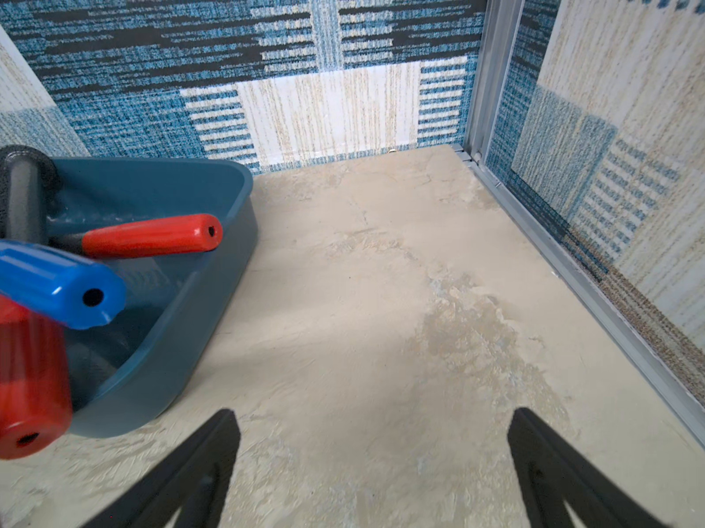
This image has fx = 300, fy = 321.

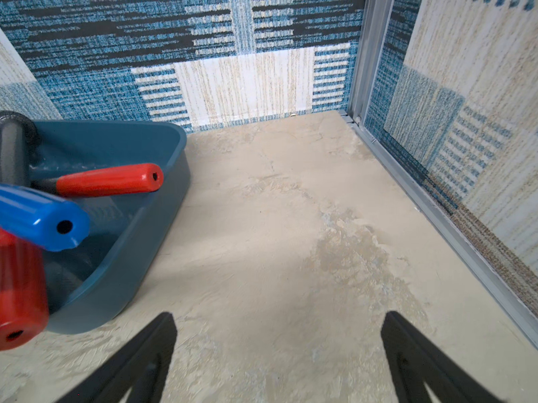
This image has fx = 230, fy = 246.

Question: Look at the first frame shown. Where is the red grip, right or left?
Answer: left

